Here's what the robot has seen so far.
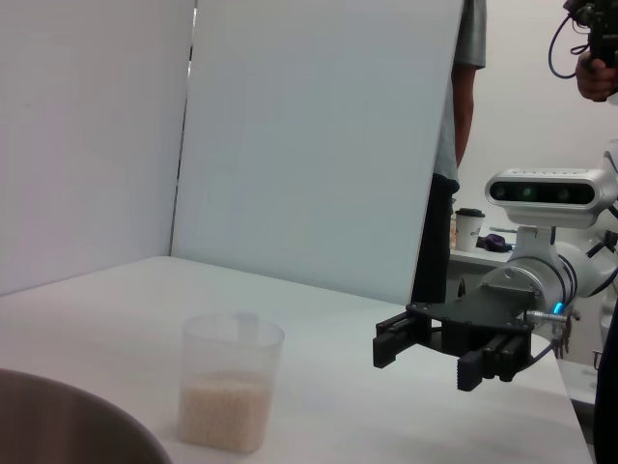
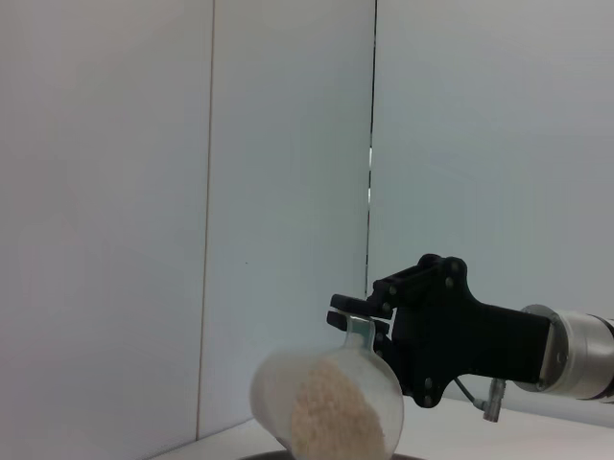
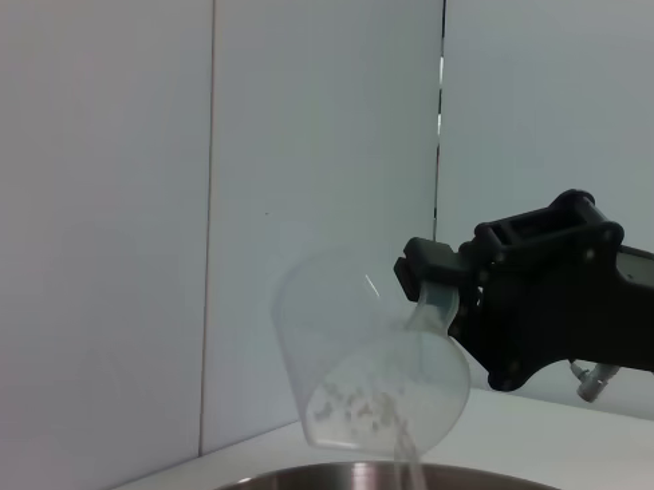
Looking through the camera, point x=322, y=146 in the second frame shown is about 90.7 centimeters away.
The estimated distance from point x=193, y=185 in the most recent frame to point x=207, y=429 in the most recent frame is 21.0 centimeters.
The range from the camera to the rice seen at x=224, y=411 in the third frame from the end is 38.9 centimeters.
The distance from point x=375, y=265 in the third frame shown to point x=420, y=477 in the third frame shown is 51.0 centimeters.
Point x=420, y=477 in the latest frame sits 41.6 centimeters from the camera.
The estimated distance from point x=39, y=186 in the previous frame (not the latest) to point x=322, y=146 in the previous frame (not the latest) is 48.1 centimeters.
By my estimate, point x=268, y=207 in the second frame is 79.3 centimeters from the camera.
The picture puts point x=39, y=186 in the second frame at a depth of 51.5 centimeters.
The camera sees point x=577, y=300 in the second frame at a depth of 84.2 centimeters.
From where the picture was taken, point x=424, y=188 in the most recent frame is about 100.4 centimeters away.
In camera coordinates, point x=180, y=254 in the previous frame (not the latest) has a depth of 65.9 centimeters.
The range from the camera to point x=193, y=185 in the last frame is 67.4 centimeters.
